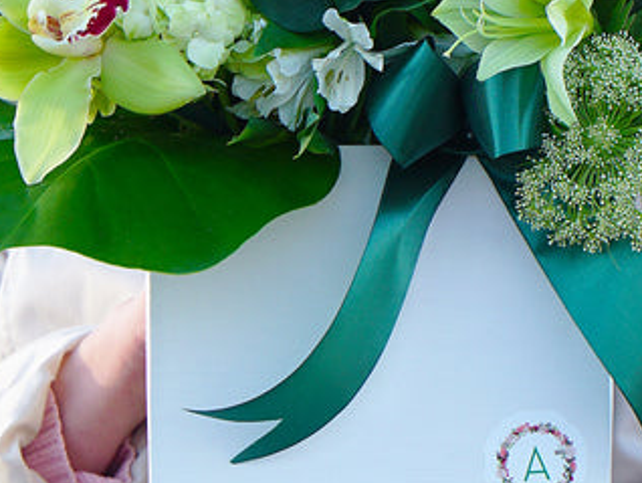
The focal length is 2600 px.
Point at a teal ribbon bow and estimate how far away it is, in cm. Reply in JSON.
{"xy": [396, 243], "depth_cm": 106.4}
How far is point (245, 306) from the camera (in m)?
1.094
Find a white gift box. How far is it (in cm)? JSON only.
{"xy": [416, 409], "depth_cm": 108.5}
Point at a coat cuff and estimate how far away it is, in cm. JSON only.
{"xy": [13, 479], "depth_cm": 123.2}
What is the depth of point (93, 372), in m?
1.248
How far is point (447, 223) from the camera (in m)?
1.084
